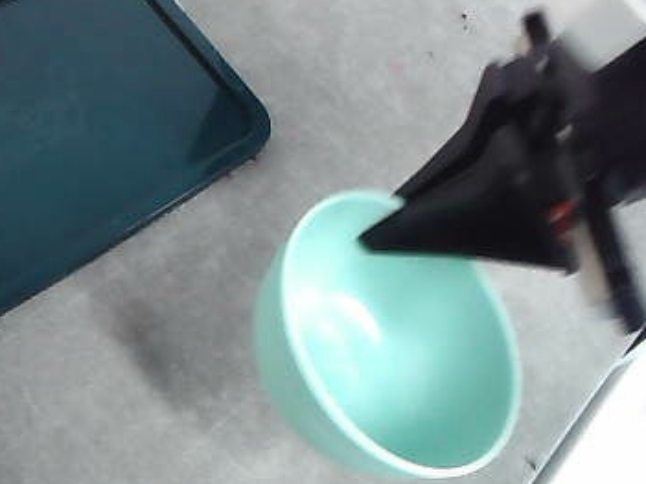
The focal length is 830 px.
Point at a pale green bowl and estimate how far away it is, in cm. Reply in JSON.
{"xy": [385, 350], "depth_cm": 41.7}
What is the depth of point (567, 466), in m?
0.51
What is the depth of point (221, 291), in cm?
46.4
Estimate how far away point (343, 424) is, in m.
0.32
